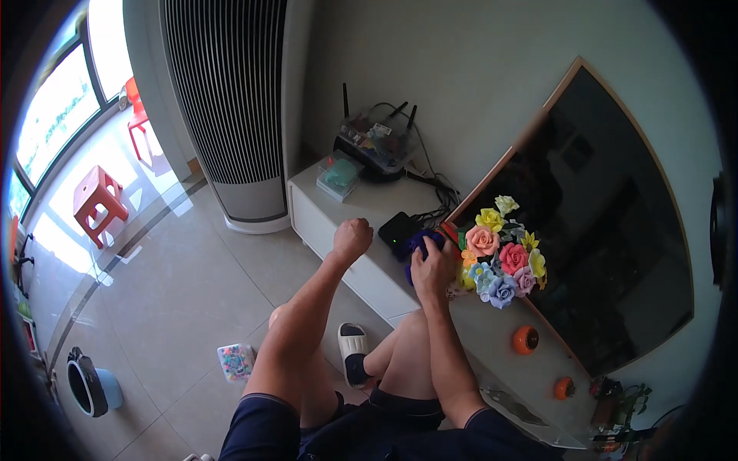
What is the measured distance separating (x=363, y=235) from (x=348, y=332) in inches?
19.73

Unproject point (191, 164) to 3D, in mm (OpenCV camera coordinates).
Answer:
(-941, -345, 949)

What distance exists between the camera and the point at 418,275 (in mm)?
444

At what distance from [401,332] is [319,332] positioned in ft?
0.747

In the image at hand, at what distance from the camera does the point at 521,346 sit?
516mm

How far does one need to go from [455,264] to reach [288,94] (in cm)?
54.5

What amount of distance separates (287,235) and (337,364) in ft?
1.865

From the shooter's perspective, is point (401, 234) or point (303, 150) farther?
point (303, 150)

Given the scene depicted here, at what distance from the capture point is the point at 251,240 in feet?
2.994

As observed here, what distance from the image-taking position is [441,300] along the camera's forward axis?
422 mm

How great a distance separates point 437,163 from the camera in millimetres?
691

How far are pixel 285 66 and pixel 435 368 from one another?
2.284 ft

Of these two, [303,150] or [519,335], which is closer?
[519,335]

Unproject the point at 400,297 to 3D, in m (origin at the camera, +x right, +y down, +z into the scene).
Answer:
(0.103, 0.226, 0.770)

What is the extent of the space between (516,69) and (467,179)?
37.4cm

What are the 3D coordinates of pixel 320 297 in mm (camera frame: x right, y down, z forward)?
(-85, 116, 386)

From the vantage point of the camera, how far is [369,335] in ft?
2.725

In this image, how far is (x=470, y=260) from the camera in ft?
1.250

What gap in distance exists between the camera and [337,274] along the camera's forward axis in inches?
16.97

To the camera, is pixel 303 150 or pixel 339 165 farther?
pixel 303 150

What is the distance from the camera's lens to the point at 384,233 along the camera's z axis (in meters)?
0.607
